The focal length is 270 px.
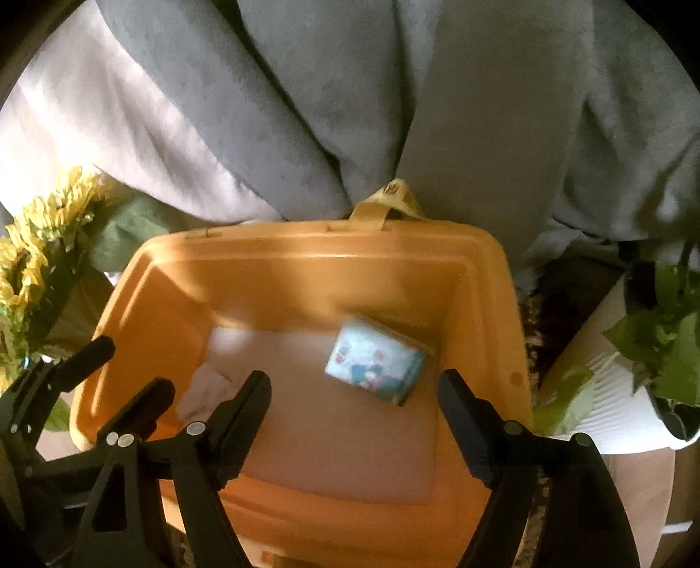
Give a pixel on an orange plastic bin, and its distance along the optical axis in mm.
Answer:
(315, 271), 184 mm

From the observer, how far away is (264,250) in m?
0.18

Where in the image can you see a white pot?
(618, 413)

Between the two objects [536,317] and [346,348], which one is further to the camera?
[536,317]

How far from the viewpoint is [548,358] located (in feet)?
0.75

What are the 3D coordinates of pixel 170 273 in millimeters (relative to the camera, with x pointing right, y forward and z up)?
(-171, 207, 25)

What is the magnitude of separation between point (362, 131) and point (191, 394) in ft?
0.92

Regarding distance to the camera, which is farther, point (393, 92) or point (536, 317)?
point (536, 317)

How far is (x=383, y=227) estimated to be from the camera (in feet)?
0.52

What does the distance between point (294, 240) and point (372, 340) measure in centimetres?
10.3

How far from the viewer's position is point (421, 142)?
4.76 inches

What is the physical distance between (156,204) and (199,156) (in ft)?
0.24

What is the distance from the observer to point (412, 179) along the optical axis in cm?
14.4

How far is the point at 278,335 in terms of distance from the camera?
0.27 meters

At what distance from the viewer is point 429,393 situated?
0.742 feet

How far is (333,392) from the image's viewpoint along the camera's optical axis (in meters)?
0.24

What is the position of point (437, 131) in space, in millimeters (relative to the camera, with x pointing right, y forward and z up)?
(40, 108, 83)

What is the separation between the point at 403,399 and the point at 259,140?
21.9 centimetres

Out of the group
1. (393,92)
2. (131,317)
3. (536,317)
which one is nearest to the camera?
(393,92)
